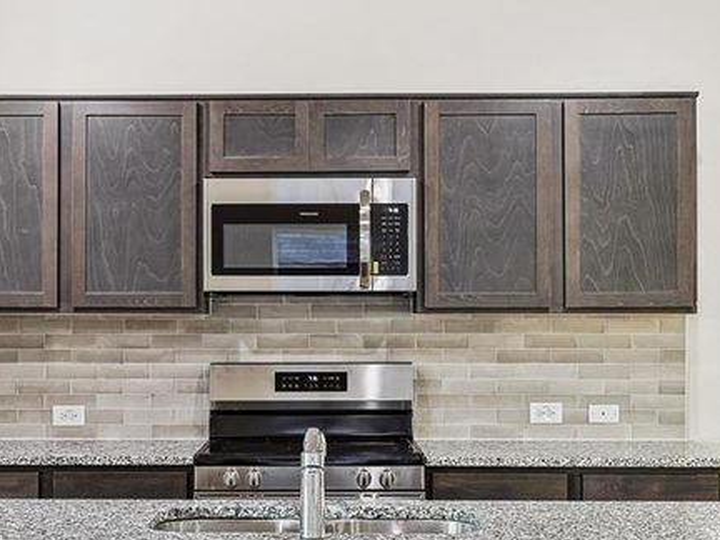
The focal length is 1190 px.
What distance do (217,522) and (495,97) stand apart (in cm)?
217

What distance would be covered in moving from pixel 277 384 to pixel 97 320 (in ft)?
2.41

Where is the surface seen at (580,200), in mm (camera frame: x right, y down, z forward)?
(765, -239, 4182)

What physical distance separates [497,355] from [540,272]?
487 mm

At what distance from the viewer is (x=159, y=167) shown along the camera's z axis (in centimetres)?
416

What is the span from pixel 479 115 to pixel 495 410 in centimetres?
113

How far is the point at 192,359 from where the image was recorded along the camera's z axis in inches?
177

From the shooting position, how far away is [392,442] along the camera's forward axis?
171 inches

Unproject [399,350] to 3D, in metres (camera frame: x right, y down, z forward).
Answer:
(0.15, 0.31, 4.52)

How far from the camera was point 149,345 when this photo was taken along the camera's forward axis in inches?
177

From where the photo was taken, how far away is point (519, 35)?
455 cm

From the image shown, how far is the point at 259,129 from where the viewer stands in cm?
418

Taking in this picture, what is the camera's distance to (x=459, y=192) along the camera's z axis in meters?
4.18

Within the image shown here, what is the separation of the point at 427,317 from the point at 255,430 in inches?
30.7

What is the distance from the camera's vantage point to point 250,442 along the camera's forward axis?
14.3 ft

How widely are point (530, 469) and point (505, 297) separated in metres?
0.61

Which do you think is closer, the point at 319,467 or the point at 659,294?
the point at 319,467

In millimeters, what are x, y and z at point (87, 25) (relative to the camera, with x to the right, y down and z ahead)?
(-1041, -932, 4505)

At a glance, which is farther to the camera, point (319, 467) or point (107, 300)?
point (107, 300)

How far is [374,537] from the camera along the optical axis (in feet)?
7.69
